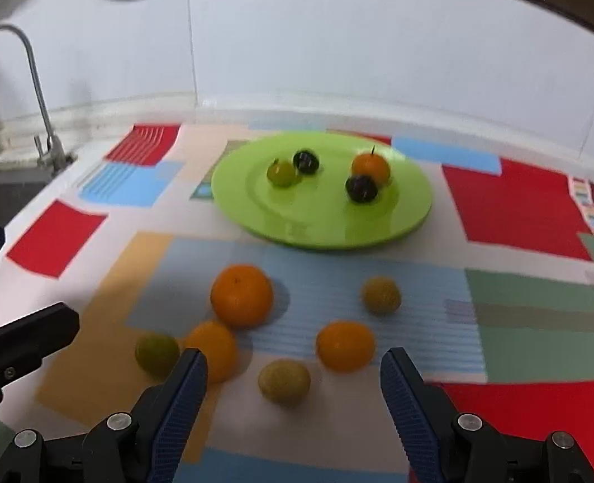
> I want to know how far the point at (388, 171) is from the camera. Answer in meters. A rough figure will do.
about 0.34 m
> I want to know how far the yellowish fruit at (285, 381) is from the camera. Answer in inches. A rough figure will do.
about 7 in
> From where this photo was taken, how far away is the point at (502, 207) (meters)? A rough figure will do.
about 0.35 m
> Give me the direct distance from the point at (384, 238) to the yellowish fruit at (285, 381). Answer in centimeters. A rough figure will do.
about 15 cm
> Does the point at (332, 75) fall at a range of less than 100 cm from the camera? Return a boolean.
true
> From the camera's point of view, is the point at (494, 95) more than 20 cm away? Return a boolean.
true
